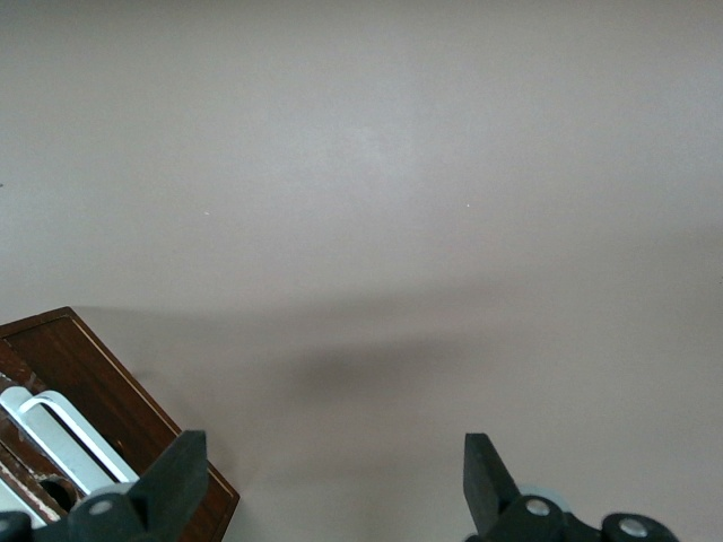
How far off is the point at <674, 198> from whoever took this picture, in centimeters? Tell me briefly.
Depth: 56.7 cm.
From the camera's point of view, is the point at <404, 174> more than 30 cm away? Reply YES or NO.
YES
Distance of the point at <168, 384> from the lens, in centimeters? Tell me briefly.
Approximately 61.3 cm.
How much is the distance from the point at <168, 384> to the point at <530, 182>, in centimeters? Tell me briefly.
~56.2 cm
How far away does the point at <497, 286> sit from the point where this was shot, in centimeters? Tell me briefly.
58.5 cm, roughly.
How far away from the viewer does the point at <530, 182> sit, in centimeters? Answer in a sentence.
The depth is 56.3 cm.
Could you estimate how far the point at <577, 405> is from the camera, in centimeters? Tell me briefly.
Estimated at 61.1 cm.
